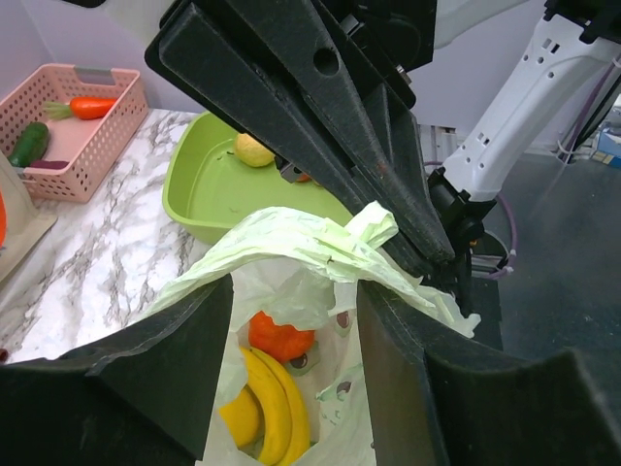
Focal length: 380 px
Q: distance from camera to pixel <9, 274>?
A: 550 mm
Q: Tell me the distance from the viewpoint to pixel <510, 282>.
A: 560 mm
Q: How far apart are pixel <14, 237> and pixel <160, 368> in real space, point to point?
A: 650 mm
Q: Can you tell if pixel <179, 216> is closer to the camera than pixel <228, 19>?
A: no
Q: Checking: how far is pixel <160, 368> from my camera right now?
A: 82 mm
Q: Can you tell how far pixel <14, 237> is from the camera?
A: 574 mm
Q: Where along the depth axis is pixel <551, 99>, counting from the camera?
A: 370 mm
